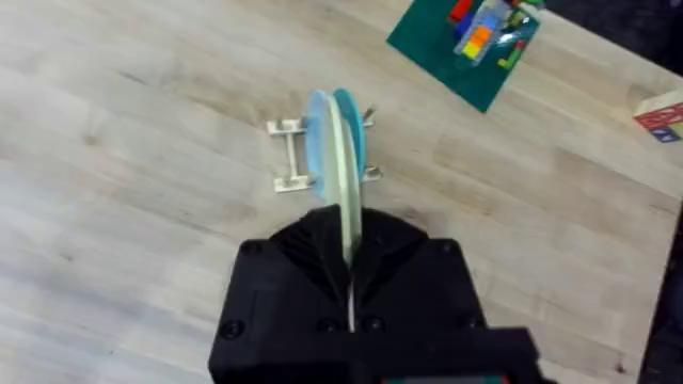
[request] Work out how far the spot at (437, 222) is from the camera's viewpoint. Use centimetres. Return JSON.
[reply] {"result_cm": 49.4}
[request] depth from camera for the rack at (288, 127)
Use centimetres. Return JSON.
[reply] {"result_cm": 45.5}
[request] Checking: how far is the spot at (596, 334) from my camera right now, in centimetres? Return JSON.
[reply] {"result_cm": 51.9}
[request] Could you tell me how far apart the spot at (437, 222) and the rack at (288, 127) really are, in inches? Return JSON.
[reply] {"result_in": 8.6}
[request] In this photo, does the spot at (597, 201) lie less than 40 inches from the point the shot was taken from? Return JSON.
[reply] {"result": true}
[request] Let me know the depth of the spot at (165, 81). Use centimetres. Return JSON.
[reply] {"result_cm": 44.9}
